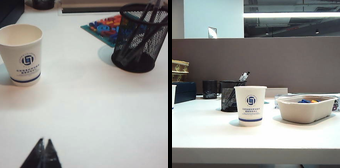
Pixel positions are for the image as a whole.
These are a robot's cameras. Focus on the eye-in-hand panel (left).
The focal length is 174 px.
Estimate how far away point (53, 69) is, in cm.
33.8
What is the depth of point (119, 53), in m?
0.332
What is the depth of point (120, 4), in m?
0.626
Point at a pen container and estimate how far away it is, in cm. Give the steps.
Position in the image: (139, 41)
Edge pixels: (137, 72), (149, 9)
Span in the image = √((149 − 137)² + (72 − 9)²) = 64 px
Actual span ≈ 11.4 cm
Depth = focal length × actual span / span in the image = 174 × 11.4 / 64 = 31.0 cm
